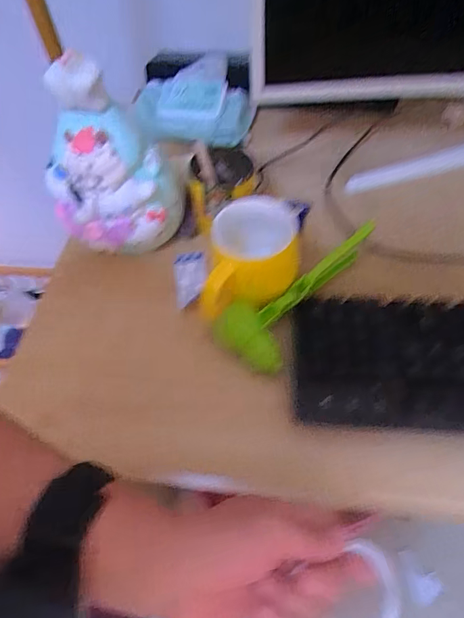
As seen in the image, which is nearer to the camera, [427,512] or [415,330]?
[427,512]

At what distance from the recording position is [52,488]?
0.838ft

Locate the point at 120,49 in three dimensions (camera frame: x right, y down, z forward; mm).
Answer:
(-181, -419, 699)

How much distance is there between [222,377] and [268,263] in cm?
11.7

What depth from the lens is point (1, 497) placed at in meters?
0.27

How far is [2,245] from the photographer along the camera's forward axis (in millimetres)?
1113

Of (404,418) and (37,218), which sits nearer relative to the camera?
(404,418)

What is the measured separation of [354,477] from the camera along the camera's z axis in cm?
36.4

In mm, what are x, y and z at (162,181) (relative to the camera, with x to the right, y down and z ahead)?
(-72, -133, 452)

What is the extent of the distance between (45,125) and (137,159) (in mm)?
432

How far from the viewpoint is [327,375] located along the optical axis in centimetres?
36.9

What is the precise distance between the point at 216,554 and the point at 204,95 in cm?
58.5

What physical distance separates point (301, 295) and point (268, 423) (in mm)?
127

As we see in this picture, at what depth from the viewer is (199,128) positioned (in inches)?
24.43

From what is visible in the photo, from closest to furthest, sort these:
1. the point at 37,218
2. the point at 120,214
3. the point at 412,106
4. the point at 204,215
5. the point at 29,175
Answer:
the point at 120,214, the point at 204,215, the point at 412,106, the point at 29,175, the point at 37,218

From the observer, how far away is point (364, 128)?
1.955 ft

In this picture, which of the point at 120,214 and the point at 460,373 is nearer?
the point at 460,373

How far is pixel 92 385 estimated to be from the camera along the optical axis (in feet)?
1.40

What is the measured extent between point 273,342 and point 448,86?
1.214 feet

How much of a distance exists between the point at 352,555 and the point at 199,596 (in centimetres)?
10.0

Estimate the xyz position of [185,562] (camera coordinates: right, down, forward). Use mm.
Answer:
(-26, 142, 242)

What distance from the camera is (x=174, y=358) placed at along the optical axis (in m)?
0.42

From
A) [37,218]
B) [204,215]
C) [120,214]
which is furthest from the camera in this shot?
[37,218]
